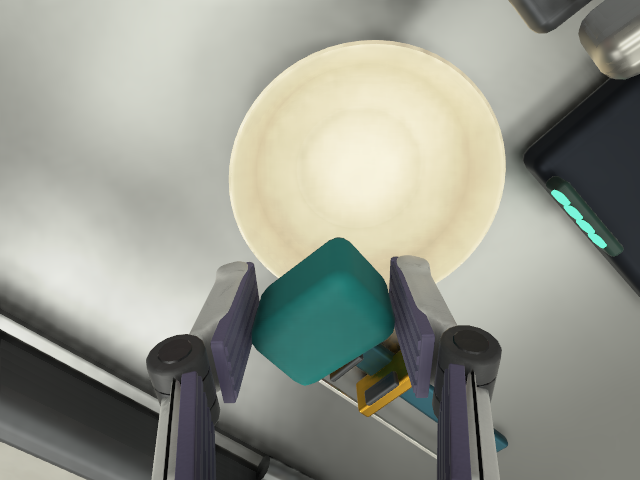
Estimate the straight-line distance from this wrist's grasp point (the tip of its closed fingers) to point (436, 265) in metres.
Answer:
0.104

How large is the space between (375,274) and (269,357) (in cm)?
4.5

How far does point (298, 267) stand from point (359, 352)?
0.035 metres

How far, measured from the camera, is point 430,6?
0.625 ft

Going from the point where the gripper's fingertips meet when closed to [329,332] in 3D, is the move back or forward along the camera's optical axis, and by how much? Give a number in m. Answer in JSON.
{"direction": "back", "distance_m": 0.019}

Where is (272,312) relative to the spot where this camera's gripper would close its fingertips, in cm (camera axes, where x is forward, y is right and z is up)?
(-1.5, -1.6, 0.1)

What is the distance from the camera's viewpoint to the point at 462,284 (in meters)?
0.267

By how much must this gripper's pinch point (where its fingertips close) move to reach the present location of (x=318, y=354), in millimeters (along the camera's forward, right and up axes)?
(-15, -2, -12)

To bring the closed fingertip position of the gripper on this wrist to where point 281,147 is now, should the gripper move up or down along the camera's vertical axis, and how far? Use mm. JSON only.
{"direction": "up", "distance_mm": 75}

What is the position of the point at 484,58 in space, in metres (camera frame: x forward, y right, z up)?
(0.201, 0.087, 0.096)

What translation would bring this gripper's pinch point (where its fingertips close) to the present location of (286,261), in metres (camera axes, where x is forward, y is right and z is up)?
(0.084, -0.021, 0.011)

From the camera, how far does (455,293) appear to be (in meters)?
0.270

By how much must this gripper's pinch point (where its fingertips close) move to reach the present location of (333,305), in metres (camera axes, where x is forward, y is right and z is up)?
(-0.024, 0.003, 0.004)

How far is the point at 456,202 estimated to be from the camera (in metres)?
0.216

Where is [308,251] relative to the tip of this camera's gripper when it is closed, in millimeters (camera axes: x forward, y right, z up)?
(99, -8, 16)

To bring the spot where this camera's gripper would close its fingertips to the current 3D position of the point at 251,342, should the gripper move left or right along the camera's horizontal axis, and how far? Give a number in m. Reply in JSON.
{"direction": "left", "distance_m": 0.025}

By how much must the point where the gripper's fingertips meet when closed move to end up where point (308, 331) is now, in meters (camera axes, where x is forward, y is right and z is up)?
(-0.019, -0.005, -0.004)

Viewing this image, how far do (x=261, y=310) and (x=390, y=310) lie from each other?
0.043 m

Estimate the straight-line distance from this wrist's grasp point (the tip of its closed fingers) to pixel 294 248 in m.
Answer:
0.097

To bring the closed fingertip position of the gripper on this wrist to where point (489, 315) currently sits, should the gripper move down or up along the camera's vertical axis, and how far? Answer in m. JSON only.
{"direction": "down", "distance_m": 0.032}
